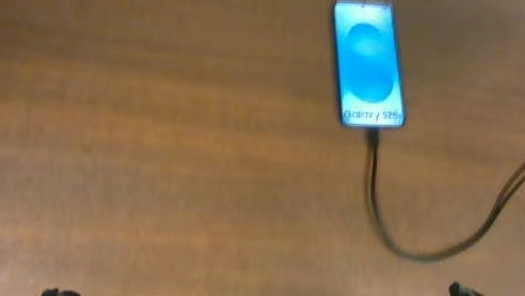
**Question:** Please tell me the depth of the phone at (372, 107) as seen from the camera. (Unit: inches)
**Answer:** 17.0in.

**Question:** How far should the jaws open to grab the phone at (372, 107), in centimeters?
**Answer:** 7.4cm.

